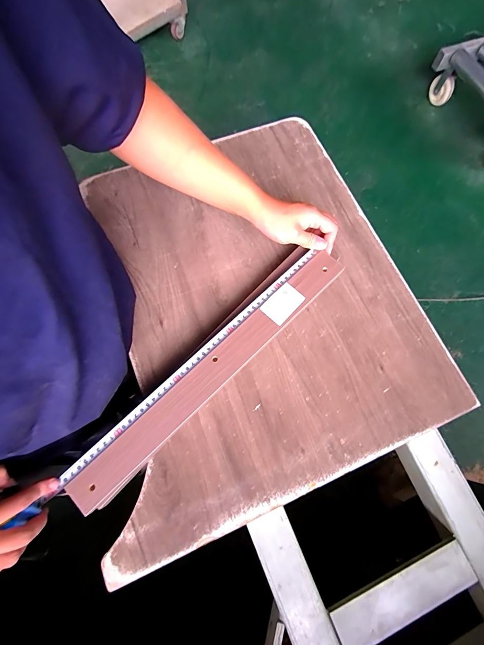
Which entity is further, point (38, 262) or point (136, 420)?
point (136, 420)

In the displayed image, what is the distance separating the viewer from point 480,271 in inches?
58.49

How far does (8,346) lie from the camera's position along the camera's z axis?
0.25 meters

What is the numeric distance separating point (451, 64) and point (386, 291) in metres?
1.98

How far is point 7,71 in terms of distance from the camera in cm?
19.7

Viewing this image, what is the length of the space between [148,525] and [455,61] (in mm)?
2440

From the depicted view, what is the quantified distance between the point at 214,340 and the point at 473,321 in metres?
1.63

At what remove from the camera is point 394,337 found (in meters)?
0.47

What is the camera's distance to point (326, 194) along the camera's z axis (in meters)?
0.57

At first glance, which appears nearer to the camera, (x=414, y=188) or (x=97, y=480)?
(x=97, y=480)

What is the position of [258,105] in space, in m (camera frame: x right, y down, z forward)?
(0.127, -1.515, 2.109)

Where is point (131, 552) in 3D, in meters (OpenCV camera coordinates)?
(-0.149, 0.317, 0.396)

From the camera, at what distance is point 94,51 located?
0.24 m

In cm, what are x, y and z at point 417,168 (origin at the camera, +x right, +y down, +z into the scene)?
(109.7, -95.1, 179.1)

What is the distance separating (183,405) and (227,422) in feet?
0.28

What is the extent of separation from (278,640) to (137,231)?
0.67 meters

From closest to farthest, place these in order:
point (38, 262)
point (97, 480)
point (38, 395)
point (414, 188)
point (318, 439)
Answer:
1. point (38, 262)
2. point (38, 395)
3. point (97, 480)
4. point (318, 439)
5. point (414, 188)

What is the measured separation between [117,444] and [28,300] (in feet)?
0.76

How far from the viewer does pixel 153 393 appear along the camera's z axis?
0.40 metres

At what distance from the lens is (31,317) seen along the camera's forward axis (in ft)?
0.81

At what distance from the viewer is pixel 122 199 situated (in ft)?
1.88

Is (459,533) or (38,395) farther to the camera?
(459,533)

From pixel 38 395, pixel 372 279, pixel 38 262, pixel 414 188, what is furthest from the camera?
pixel 414 188
